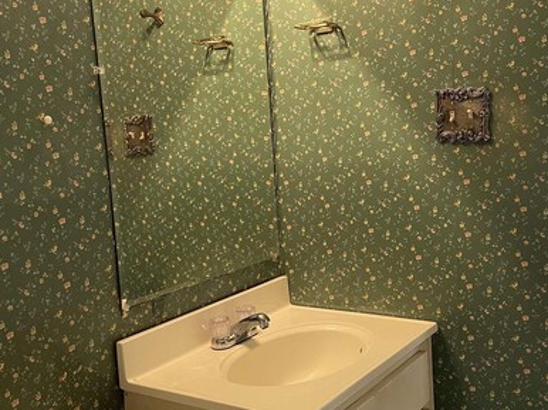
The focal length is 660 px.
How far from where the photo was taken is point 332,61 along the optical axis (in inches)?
70.9

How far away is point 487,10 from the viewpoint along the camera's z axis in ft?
5.12

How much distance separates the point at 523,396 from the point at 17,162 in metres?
1.30

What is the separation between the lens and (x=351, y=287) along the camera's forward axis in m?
1.87

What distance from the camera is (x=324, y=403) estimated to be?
50.6 inches

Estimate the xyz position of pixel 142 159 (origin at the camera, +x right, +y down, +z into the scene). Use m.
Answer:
(-0.31, -0.11, 1.61)

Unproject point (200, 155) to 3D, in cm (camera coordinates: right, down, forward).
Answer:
(-20, -13, 179)

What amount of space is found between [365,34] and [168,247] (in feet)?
2.48

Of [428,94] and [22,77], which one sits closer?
[22,77]

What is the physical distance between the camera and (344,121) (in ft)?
5.92

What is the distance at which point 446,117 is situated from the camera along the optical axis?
1.65m

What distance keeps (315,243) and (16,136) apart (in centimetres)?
90

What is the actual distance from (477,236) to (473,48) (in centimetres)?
46

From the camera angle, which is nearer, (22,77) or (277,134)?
(22,77)

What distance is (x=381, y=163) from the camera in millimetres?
1761

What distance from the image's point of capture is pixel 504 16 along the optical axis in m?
1.54

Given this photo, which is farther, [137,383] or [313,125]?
[313,125]

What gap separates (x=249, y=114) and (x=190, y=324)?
2.02ft

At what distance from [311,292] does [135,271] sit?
58 cm

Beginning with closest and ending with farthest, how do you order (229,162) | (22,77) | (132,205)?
(22,77), (132,205), (229,162)

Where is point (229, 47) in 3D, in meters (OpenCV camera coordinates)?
(-0.12, -0.44, 1.84)

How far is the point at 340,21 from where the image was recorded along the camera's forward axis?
177cm

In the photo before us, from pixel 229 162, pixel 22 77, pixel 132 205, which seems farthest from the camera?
pixel 229 162
